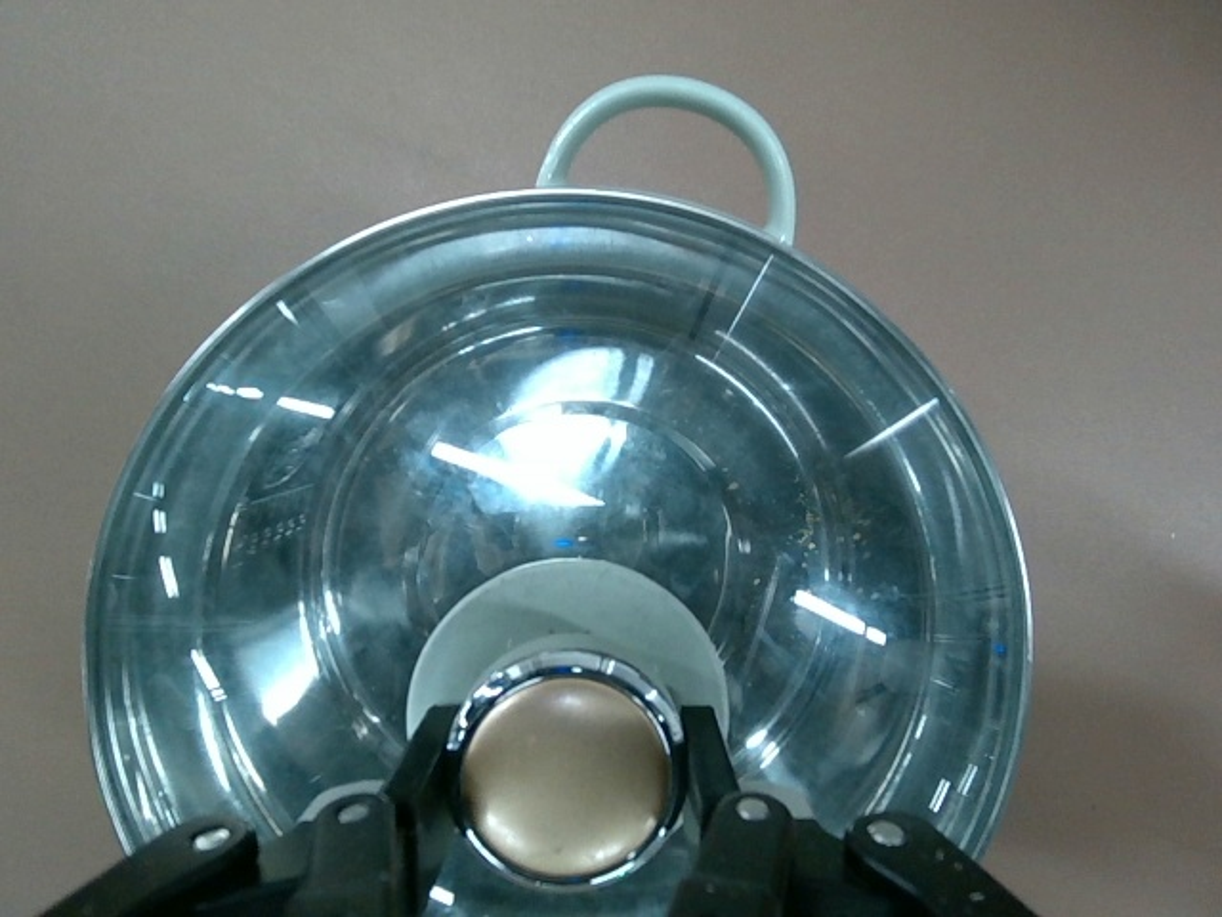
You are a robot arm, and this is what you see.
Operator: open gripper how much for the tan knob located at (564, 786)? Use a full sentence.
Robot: The width across the tan knob located at (564, 786) works out to 3.8 centimeters.
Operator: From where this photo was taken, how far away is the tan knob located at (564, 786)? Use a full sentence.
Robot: The tan knob located at (564, 786) has a depth from the camera of 13.3 centimeters.
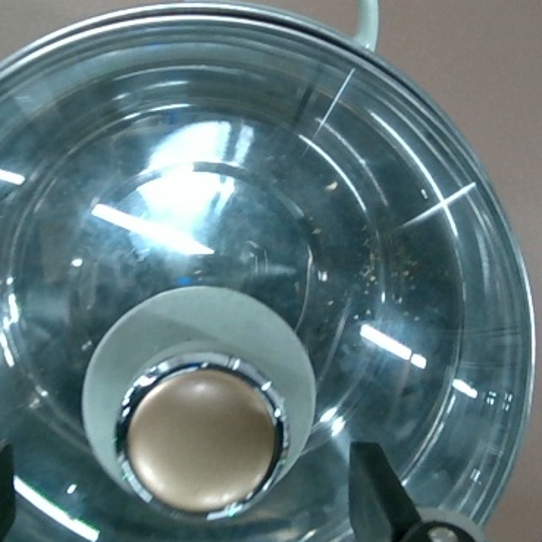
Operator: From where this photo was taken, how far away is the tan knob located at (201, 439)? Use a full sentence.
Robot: The tan knob located at (201, 439) has a depth from the camera of 14.2 centimeters.
